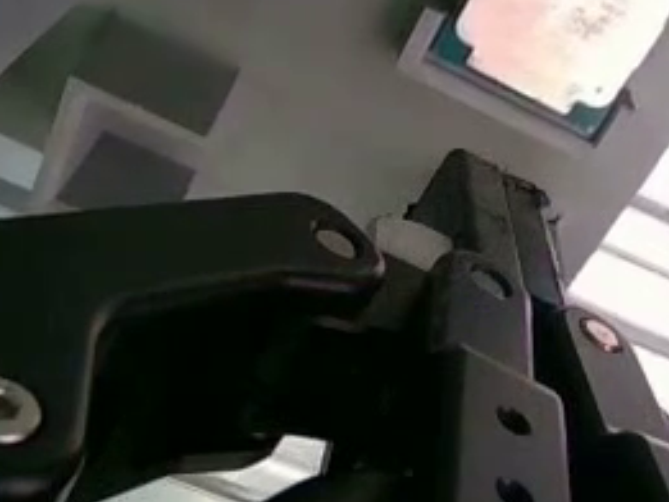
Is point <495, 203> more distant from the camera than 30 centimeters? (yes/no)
No.
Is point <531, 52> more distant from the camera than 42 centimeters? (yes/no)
No.
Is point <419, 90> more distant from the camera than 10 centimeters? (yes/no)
Yes.
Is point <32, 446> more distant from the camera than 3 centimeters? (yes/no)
Yes.
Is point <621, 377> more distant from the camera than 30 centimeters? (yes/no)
No.
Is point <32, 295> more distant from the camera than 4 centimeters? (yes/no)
Yes.
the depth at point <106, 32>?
Depth: 26.1 centimeters.
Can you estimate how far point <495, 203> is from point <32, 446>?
It comes to 9.4 centimeters.
